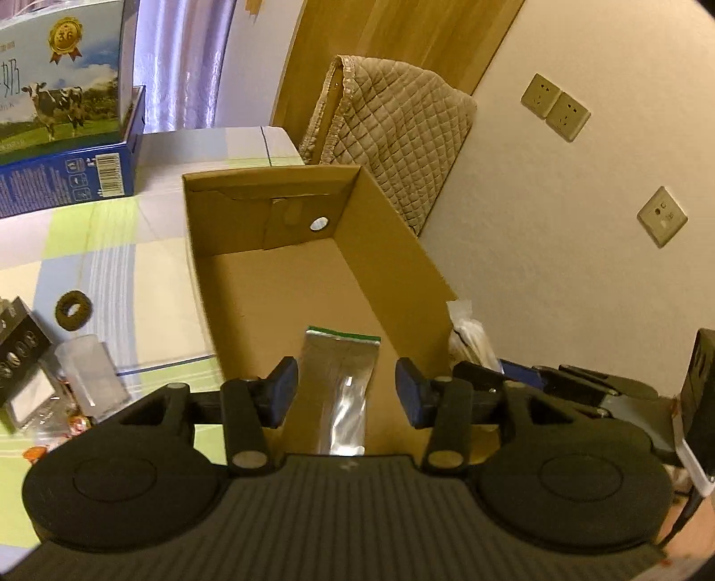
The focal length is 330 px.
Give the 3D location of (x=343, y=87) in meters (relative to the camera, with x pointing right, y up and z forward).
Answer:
(-0.010, 0.370, 0.554)

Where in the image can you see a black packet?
[18,340]

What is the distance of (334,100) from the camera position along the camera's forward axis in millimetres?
585

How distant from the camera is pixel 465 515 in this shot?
1.71 inches

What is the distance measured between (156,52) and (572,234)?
149.5cm

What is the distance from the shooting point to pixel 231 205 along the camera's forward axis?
1.124 feet

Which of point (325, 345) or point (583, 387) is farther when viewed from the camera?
point (325, 345)

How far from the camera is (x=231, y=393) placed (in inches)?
3.59

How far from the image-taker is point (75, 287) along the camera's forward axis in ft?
0.99

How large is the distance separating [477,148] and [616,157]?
38.0 cm

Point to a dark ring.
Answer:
(74, 305)

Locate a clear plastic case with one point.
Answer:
(92, 378)

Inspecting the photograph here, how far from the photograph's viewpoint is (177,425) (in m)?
0.07

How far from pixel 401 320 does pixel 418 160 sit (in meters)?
0.55

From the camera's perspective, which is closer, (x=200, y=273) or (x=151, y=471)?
(x=151, y=471)

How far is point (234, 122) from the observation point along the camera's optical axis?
2.993 ft

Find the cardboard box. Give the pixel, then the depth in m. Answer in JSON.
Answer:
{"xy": [402, 250], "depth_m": 0.352}

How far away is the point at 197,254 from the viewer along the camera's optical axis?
382mm

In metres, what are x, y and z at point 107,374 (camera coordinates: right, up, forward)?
(-0.248, -0.093, 0.269)

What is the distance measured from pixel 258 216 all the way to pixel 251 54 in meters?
0.66

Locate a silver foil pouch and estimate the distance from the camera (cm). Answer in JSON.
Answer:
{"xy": [342, 385], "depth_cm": 30.7}

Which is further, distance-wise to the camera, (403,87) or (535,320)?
(535,320)
